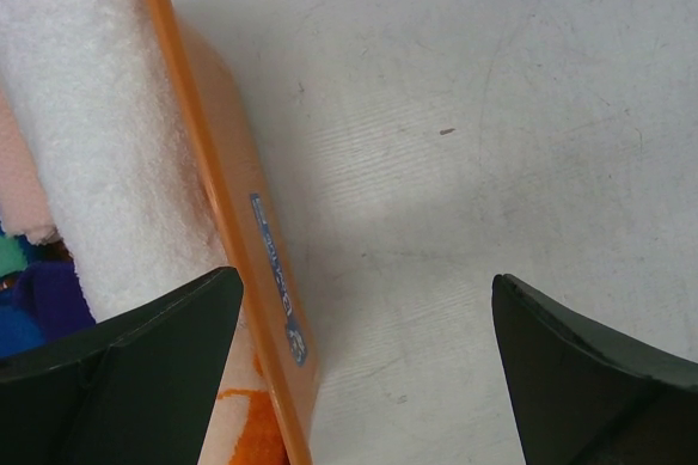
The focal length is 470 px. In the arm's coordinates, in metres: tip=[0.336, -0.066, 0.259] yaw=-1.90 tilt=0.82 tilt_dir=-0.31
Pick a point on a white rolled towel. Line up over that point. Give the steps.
White rolled towel: at (95, 140)
Where the gripper would land: (386, 229)
Offset right in the picture ≈ -0.137 m
Offset up in the picture ≈ 0.055 m
Picture right, in the arm's axes = (cos(yaw), sin(yaw)) = (cos(-1.90), sin(-1.90)) = (-0.323, -0.946)
Picture up, in the arm's axes = (-sin(yaw), cos(yaw)) = (0.946, -0.323)
Move = offset right × picture right + offset up × picture up = -0.137 × (-0.323, -0.946) + 0.055 × (0.946, -0.323) = (0.096, 0.112) m
Goal = tip + move = (0.336, -0.066) + (0.096, 0.112) = (0.432, 0.046) m
Distance to move = √(0.096² + 0.112²) = 0.148 m
Lined up already (within 0.02 m)? 0.148 ≥ 0.02, so no
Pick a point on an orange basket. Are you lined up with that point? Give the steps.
Orange basket: at (202, 161)
Where the gripper would land: (386, 229)
Offset right in the picture ≈ -0.084 m
Offset up in the picture ≈ 0.044 m
Picture right, in the arm's axes = (cos(yaw), sin(yaw)) = (cos(-1.90), sin(-1.90)) = (-0.323, -0.946)
Picture up, in the arm's axes = (-sin(yaw), cos(yaw)) = (0.946, -0.323)
Move = offset right × picture right + offset up × picture up = -0.084 × (-0.323, -0.946) + 0.044 × (0.946, -0.323) = (0.069, 0.065) m
Goal = tip + move = (0.336, -0.066) + (0.069, 0.065) = (0.405, -0.001) m
Distance to move = √(0.069² + 0.065²) = 0.095 m
Lined up (within 0.02 m)? 0.095 ≥ 0.02, so no
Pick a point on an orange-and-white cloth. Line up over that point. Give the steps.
Orange-and-white cloth: at (226, 448)
Where the gripper would land: (386, 229)
Offset right in the picture ≈ -0.088 m
Offset up in the picture ≈ -0.118 m
Picture right, in the arm's axes = (cos(yaw), sin(yaw)) = (cos(-1.90), sin(-1.90)) = (-0.323, -0.946)
Picture up, in the arm's axes = (-sin(yaw), cos(yaw)) = (0.946, -0.323)
Move = offset right × picture right + offset up × picture up = -0.088 × (-0.323, -0.946) + (-0.118) × (0.946, -0.323) = (-0.083, 0.121) m
Goal = tip + move = (0.336, -0.066) + (-0.083, 0.121) = (0.253, 0.055) m
Distance to move = √((-0.083)² + 0.121²) = 0.147 m
Lined up already (within 0.02 m)? 0.147 ≥ 0.02, so no
